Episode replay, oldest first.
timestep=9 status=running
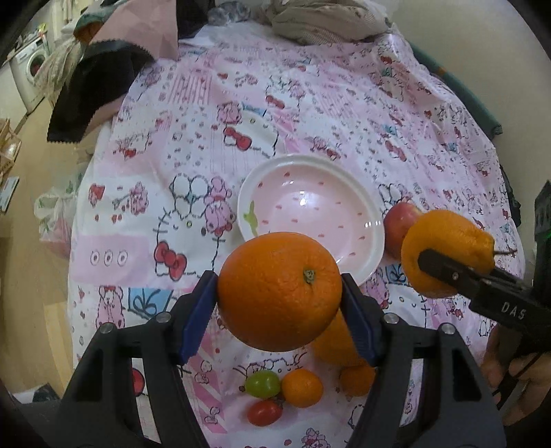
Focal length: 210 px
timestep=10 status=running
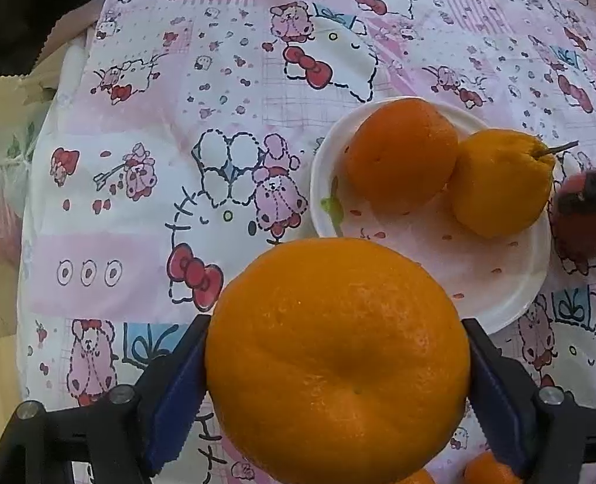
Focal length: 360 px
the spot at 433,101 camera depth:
28.2 cm.
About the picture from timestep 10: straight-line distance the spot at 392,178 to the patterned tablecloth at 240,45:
20.2 cm.
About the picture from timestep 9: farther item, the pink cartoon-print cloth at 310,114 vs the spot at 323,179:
The pink cartoon-print cloth at 310,114.
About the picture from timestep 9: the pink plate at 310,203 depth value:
29.3 cm.
